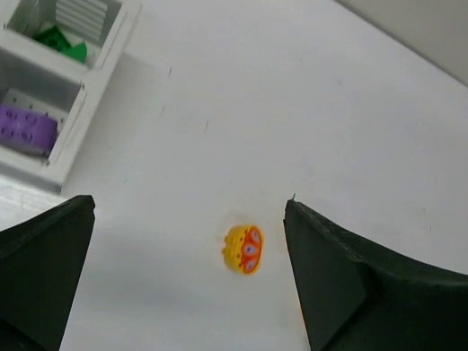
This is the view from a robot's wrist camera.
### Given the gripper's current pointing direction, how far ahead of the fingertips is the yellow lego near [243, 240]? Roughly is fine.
Still 0.13 m.

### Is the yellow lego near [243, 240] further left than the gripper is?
no

